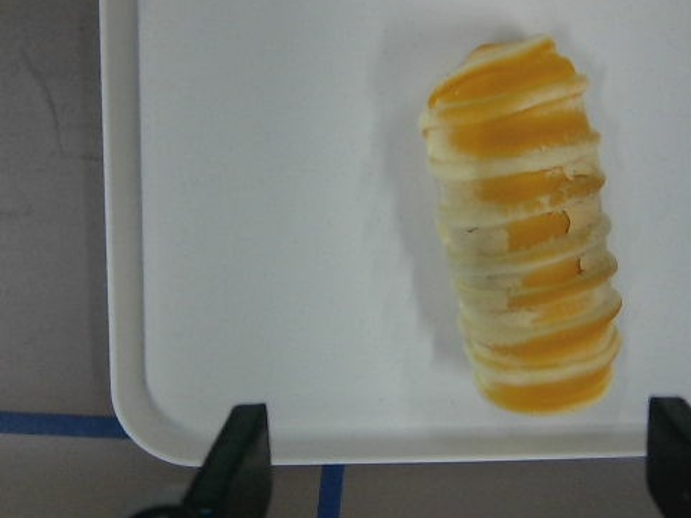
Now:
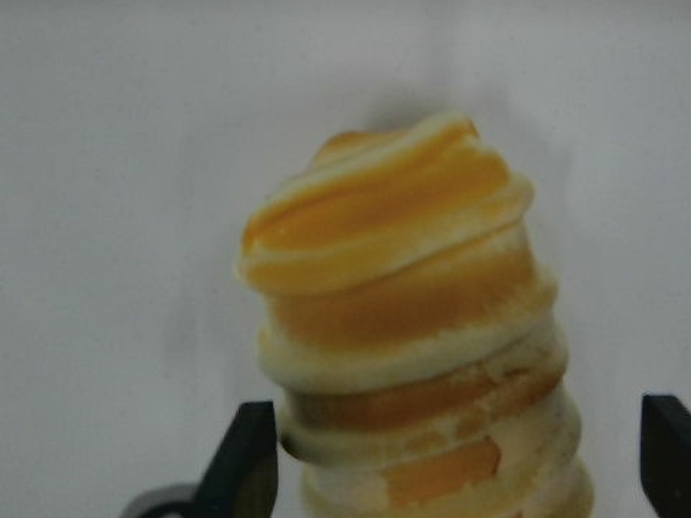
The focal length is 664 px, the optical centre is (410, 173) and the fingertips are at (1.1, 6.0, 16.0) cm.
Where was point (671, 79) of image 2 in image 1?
[665, 26]
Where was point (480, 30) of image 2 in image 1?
out of view
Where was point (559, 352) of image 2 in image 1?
[601, 172]
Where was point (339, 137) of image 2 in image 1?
[482, 45]
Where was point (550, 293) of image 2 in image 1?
[598, 136]
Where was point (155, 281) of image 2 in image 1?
[357, 139]
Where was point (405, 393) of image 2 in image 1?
[522, 179]
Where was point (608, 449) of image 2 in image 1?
[624, 248]
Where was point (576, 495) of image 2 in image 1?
[608, 260]
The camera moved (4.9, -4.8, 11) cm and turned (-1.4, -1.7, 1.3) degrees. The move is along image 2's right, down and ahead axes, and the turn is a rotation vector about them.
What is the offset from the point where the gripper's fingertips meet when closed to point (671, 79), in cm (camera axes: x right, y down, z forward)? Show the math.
In image 1: (665, 26)
Lens distortion: small
With the camera's turn undone = (665, 26) rotated by (1.4, 1.7, -1.3) degrees = (686, 1)
Parallax in y = 1 − 79 = -78 px
Pixels from centre = 1 − 173 = -172 px
Depth = (focal length × move down − pixels from centre × move ahead) / parallax = (664 × (-4.8) − (-172) × 11) / (-78) = (-3187.2 − (-1892)) / (-78) = -1295.2 / (-78) = 16.6 cm
Right of the camera = (x − centre x) × depth / focal length = (671 − 410) × 16.6 / 664 = 6.5 cm
Down from the camera = (y − centre y) × depth / focal length = (79 − 173) × 16.6 / 664 = -2.4 cm
Offset = (right, down, depth) − fingertips = (6.5, -2.4, 16.6) − (1.1, 6.0, 16.0) = (5.4, -8.4, 0.6) cm
Would the fingertips close on that exact spot? no
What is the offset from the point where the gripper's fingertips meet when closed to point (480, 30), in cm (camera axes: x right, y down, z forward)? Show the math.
In image 1: out of view, so can't triangulate
Depth by eye ≈ 15.8 cm
Right of the camera = (x − centre x) × depth / focal length = (480 − 410) × 15.8 / 664 = 1.7 cm
Down from the camera = (y − centre y) × depth / focal length = (30 − 173) × 15.8 / 664 = -3.4 cm
Offset = (right, down, depth) − fingertips = (1.7, -3.4, 15.8) − (1.1, 6.0, 16.0) = (0.6, -9.4, -0.2) cm
Would the fingertips close on that exact spot? no
